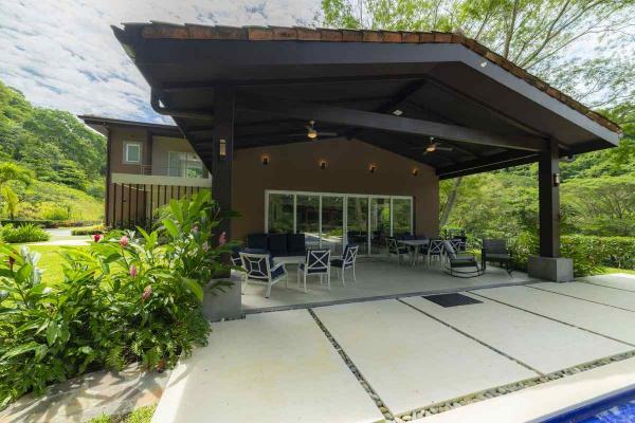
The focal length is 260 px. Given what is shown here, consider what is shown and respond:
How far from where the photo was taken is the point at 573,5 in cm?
966

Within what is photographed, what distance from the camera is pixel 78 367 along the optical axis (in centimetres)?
243

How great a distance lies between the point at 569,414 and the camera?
203 centimetres

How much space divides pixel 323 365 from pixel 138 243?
2530 mm

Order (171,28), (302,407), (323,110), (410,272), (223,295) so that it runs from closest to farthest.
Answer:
(302,407) → (171,28) → (223,295) → (323,110) → (410,272)

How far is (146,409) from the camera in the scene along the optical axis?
6.55 feet

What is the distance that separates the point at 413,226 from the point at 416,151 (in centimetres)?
294

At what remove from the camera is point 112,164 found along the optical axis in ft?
41.1

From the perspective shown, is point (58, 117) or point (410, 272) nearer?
point (410, 272)

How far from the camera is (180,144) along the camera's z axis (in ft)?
43.6

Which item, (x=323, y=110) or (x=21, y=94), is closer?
(x=323, y=110)

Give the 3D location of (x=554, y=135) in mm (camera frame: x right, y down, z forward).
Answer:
(5451, -1744, 5992)

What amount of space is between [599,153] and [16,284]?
20.3 meters

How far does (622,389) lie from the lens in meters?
2.28

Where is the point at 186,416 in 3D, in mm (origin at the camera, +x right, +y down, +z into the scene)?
(-968, 1517, 1927)

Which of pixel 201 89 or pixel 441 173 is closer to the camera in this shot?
pixel 201 89

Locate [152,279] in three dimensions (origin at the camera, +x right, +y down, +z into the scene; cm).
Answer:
(-189, 79, 299)

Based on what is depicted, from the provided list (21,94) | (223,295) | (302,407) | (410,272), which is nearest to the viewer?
(302,407)

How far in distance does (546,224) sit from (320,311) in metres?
5.95

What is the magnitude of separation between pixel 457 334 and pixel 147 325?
3.67m

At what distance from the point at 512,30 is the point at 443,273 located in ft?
34.5

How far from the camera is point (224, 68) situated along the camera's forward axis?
3271mm

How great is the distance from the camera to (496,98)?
16.0ft
